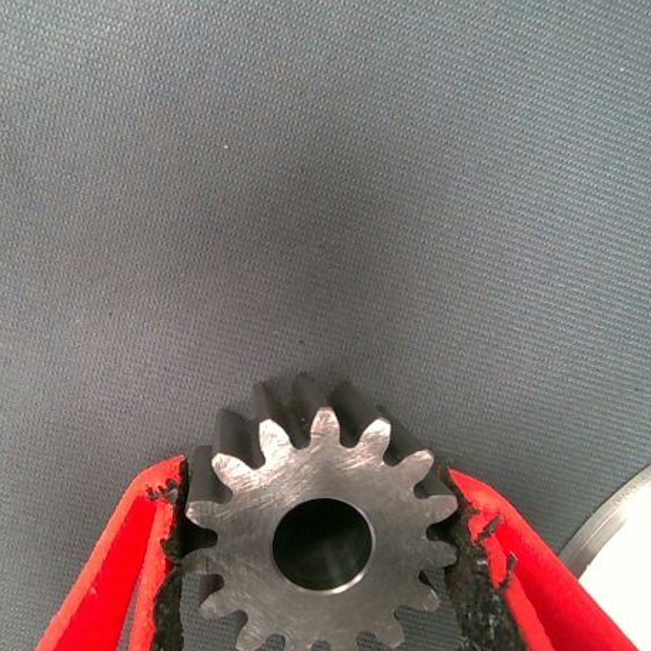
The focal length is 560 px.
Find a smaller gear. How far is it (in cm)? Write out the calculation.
Location: (320, 496)
Endpoints: (317, 639), (324, 395)
Size in the image = sqrt((324 - 317)^2 + (639 - 395)^2) = 244 px
True size ≈ 3.7 cm
Distance from the camera = focal length * true size / size in the image = 560 * 3.7 / 244 = 8.5 cm
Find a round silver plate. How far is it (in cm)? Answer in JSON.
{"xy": [637, 556], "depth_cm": 10.8}
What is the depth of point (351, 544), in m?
0.085
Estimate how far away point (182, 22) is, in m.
0.091
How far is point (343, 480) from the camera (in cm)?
7.7
